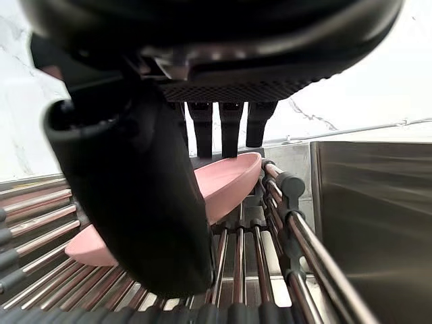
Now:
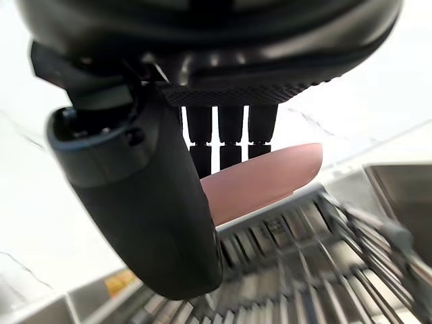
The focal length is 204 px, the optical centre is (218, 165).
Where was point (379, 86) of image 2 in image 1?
[360, 75]
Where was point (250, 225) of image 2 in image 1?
hidden
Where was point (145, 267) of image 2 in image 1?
on the gripper
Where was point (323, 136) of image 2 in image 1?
[290, 108]
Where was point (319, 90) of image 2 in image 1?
hidden
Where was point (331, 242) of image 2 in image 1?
[250, 200]
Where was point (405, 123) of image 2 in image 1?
[366, 120]
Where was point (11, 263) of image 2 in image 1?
out of view
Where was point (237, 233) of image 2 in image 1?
hidden
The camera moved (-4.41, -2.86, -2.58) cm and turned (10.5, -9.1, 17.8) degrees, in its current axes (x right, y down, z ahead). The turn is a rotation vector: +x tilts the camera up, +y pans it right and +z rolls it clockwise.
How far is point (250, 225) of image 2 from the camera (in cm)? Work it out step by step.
In image 1: hidden, so can't triangulate
Depth by eye ≈ 30.0 cm
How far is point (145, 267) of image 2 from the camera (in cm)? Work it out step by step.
In image 1: it moves with the camera, so can't triangulate
Depth by eye ≈ 6.6 cm
